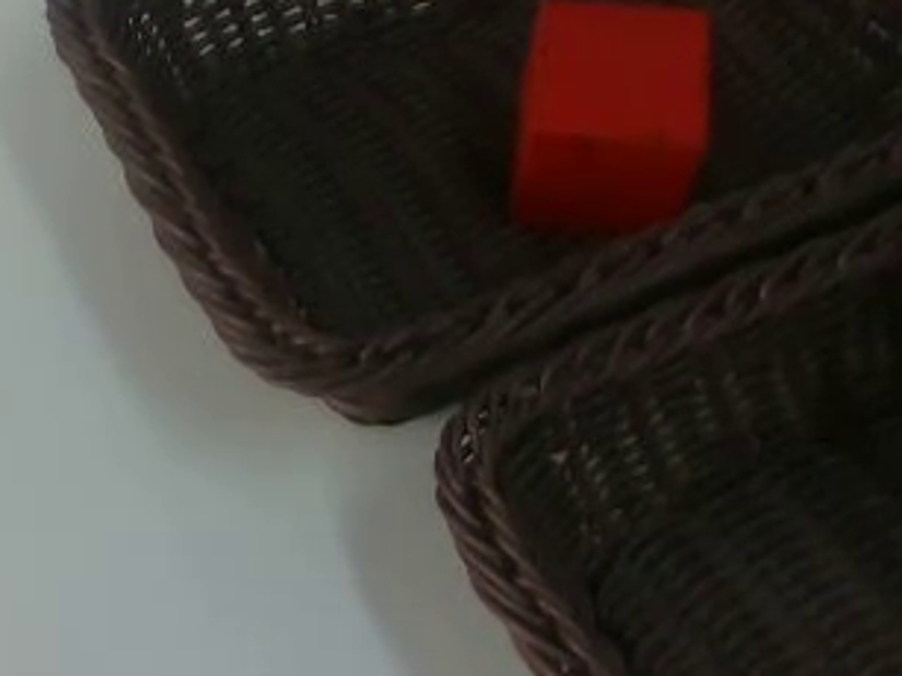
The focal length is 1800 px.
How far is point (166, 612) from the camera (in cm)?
50.2
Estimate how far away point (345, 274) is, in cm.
54.5
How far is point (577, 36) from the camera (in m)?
0.523
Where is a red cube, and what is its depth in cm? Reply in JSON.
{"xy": [618, 83], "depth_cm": 51.5}
